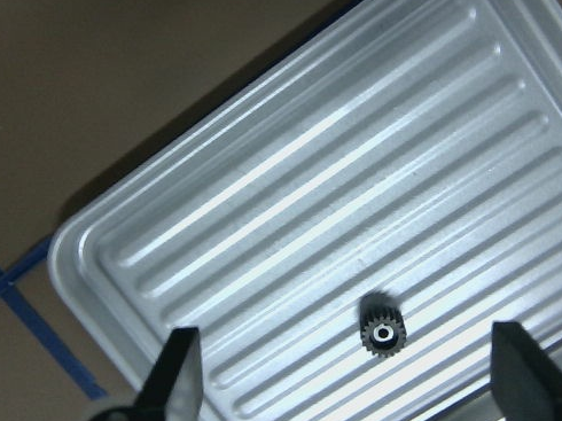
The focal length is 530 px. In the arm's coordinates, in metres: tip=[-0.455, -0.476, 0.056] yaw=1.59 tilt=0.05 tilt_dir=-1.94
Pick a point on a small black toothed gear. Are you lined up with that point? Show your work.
Small black toothed gear: at (382, 321)
Spot straight below the gripper: (338, 251)
Offset right in the image: about 0.021 m
Offset up in the image: about -0.034 m
Image right, in the arm's axes = (cos(yaw), sin(yaw)) = (cos(1.59), sin(1.59)) = (-0.019, 1.000)
Image up, in the arm's axes = (-sin(yaw), cos(yaw)) = (-1.000, -0.019)
Move = offset right * image right + offset up * image up = 0.021 * (-0.019, 1.000) + (-0.034) * (-1.000, -0.019) = (0.034, 0.022) m
Goal = tip + move = (-0.455, -0.476) + (0.034, 0.022) = (-0.421, -0.454) m
Length of the move = sqrt(0.034^2 + 0.022^2) = 0.040 m
Lined up (within 0.02 m)? 0.040 >= 0.02, so no
